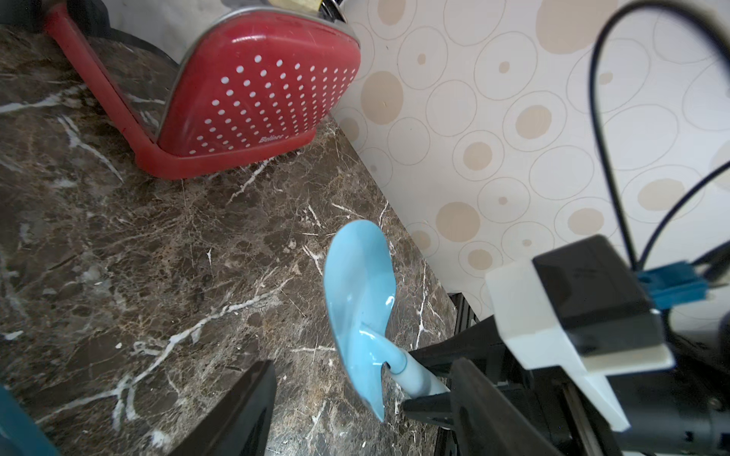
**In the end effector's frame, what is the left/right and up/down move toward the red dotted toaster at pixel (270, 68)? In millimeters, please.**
left: 83mm, up: 104mm

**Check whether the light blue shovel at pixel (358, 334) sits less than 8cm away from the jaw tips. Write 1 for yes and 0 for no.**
1

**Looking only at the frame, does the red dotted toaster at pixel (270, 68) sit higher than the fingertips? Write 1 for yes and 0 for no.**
1

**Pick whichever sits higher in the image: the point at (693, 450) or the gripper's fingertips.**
the gripper's fingertips

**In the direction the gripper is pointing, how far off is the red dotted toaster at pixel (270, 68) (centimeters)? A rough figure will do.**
roughly 20cm

